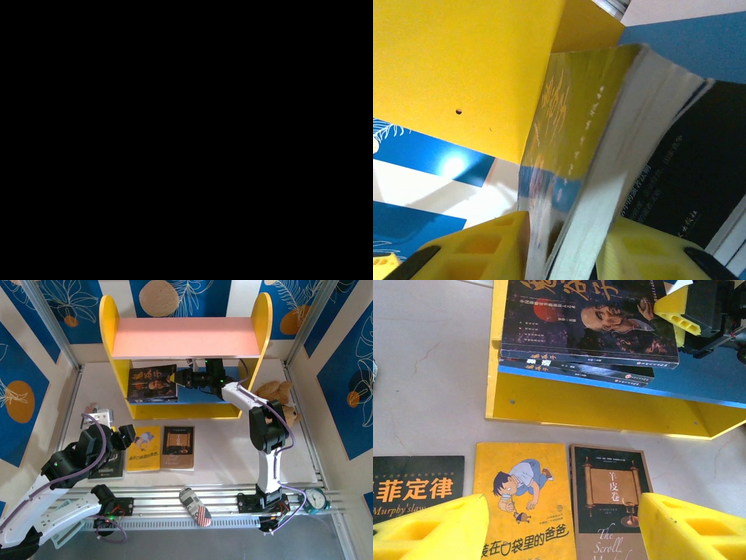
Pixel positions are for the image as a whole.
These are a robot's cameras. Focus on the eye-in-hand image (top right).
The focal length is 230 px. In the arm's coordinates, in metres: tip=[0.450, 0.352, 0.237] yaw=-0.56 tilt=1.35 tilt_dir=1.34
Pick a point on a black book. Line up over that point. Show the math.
Black book: at (699, 169)
Going straight down, the gripper lands at: (561, 221)
Gap right in the picture ≈ 0.041 m
Gap up in the picture ≈ 0.019 m
Picture right, in the arm's axes = (cos(yaw), sin(yaw)) = (cos(-0.56), sin(-0.56)) = (0.847, -0.531)
Picture up, in the arm's axes = (-sin(yaw), cos(yaw)) = (0.531, 0.847)
Move = gap right × picture right + gap up × picture up = 0.041 × (0.847, -0.531) + 0.019 × (0.531, 0.847) = (0.045, -0.006) m
Target = tip + move = (0.450, 0.352) + (0.045, -0.006) = (0.495, 0.346) m
Distance to move = √(0.045² + (-0.006)²) = 0.045 m
Lined up before moving (within 0.02 m)? 0.045 ≥ 0.02, so no
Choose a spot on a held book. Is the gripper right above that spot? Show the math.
Held book: at (606, 146)
Going straight down, the gripper lands at: (561, 221)
Gap right in the picture ≈ 0.042 m
Gap up in the picture ≈ 0.005 m
Picture right, in the arm's axes = (cos(yaw), sin(yaw)) = (cos(-0.56), sin(-0.56)) = (0.847, -0.531)
Picture up, in the arm's axes = (-sin(yaw), cos(yaw)) = (0.531, 0.847)
Move = gap right × picture right + gap up × picture up = 0.042 × (0.847, -0.531) + 0.005 × (0.531, 0.847) = (0.038, -0.018) m
Target = tip + move = (0.450, 0.352) + (0.038, -0.018) = (0.488, 0.334) m
Distance to move = √(0.038² + (-0.018)²) = 0.042 m
Lined up (within 0.02 m)? 0.042 ≥ 0.02, so no
